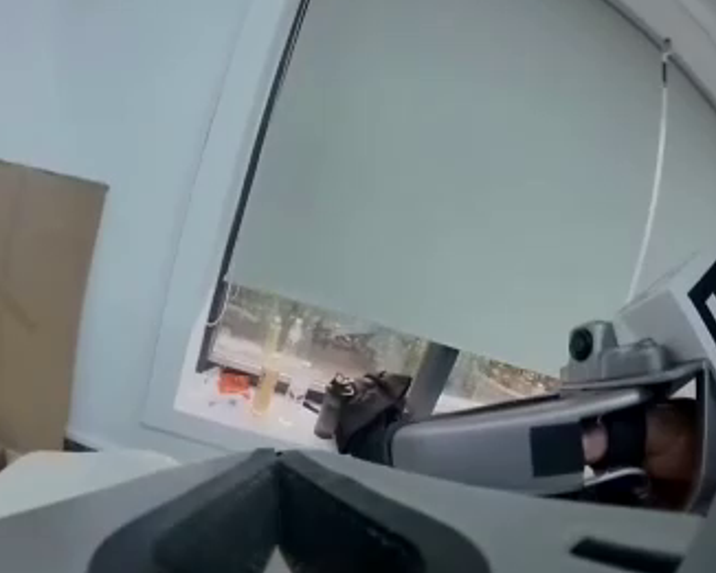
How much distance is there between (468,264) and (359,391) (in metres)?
0.611

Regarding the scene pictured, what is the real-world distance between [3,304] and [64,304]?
0.249 meters

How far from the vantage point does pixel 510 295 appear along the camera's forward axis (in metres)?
1.310

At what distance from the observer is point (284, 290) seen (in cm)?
110.6

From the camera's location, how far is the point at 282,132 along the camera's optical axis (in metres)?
1.030

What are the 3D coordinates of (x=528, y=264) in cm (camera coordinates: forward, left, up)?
(130.9, -68.0, 8.8)

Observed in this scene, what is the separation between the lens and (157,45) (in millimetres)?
721

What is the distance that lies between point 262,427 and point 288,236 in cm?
64.2

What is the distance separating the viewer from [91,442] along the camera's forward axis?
0.826 metres

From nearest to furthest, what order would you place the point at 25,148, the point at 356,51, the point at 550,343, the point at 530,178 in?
the point at 25,148
the point at 356,51
the point at 530,178
the point at 550,343

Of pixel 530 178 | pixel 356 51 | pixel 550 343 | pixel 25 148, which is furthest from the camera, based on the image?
pixel 550 343

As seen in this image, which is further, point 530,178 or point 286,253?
point 530,178

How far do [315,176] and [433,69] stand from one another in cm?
59.9

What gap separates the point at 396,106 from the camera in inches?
43.22

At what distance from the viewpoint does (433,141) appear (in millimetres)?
1146

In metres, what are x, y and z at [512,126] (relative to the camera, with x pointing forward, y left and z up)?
(1.204, -0.611, 0.604)

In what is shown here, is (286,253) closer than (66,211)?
No

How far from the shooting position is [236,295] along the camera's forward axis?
1.226 m

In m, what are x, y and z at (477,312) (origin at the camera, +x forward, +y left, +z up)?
(1.287, -0.462, -0.099)

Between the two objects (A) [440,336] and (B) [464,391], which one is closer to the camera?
(A) [440,336]

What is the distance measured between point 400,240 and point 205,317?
0.729m

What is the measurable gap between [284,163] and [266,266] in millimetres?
354

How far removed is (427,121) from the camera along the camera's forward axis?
1.129m
